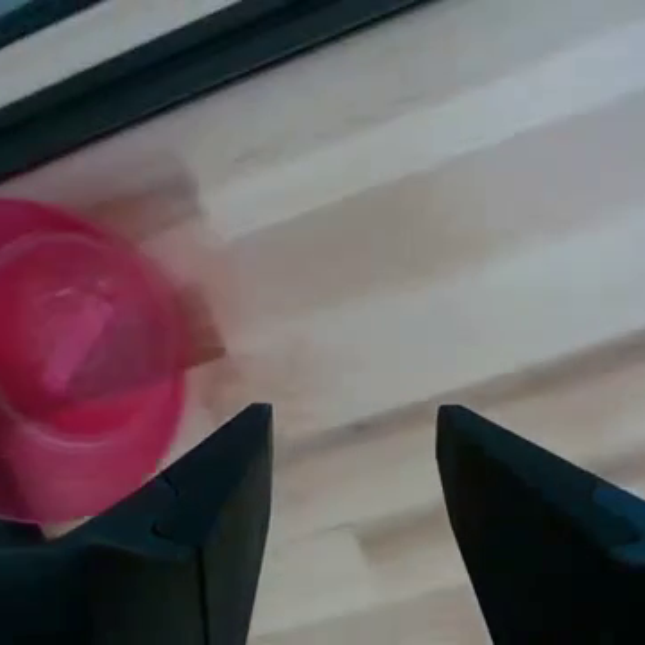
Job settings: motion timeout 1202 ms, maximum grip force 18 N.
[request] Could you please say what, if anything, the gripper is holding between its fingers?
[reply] Nothing; the fingers are open.
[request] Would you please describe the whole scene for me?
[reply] The camera looks down on a pale wooden surface with a striped plank pattern, with two dark gripper fingers reaching in from the bottom. A pinkish-red, see-through round container sits at the left, and a dark strip crosses the upper left corner. The image is somewhat blurry.
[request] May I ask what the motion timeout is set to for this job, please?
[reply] 1202 ms
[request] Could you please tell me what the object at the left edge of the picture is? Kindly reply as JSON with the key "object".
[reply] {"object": "a round, translucent pink bowl or dish"}
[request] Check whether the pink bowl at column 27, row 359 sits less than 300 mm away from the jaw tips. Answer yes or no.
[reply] yes
